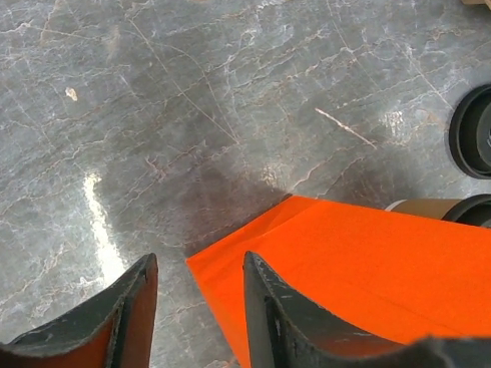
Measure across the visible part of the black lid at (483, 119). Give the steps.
Physical size ≈ 8.5 cm
Edge pixels: (483, 86), (483, 177)
Apparent size = 177 - 86 = 91 px
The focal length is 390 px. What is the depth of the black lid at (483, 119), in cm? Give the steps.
Depth = focal length * physical size / apparent size = 390 * 8.5 / 91 = 36.4 cm
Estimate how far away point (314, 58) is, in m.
0.331
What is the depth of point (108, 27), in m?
0.297
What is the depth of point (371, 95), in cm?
34.5
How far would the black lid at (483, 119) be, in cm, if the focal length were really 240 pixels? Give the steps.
Depth = focal length * physical size / apparent size = 240 * 8.5 / 91 = 22.4 cm
